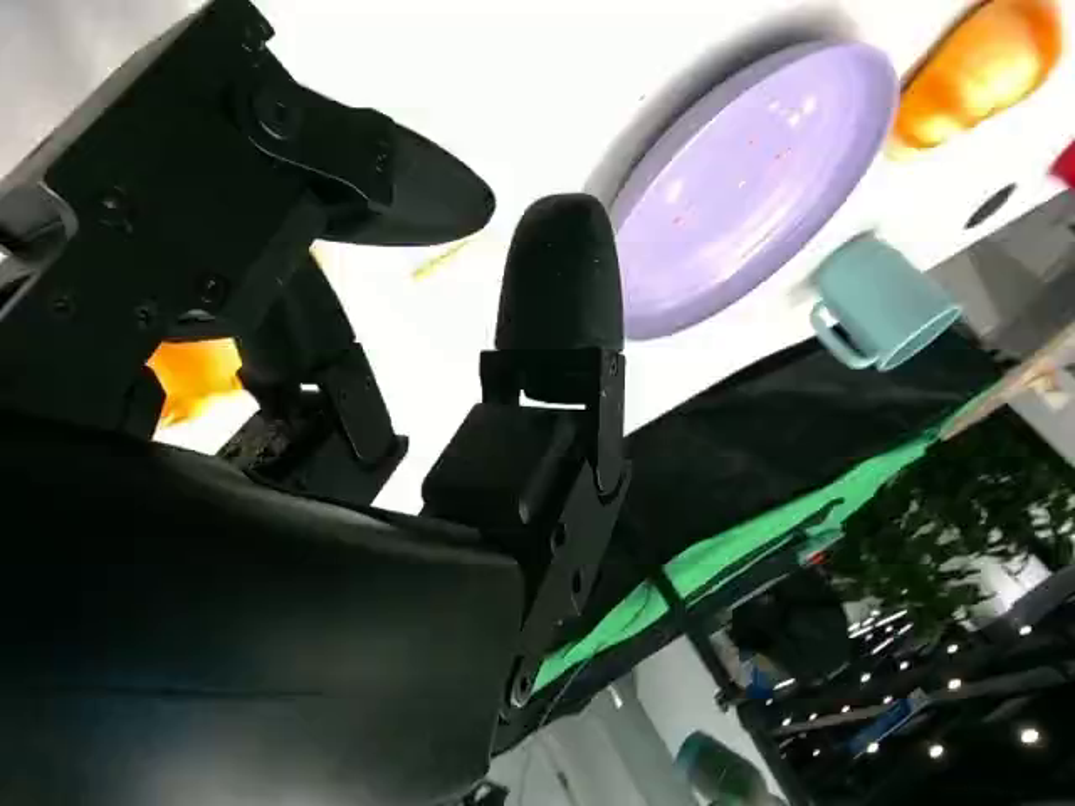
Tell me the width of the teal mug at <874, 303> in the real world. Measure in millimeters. 116 mm.
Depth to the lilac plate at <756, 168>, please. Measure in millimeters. 370 mm.
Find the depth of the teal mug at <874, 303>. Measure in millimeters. 528 mm.
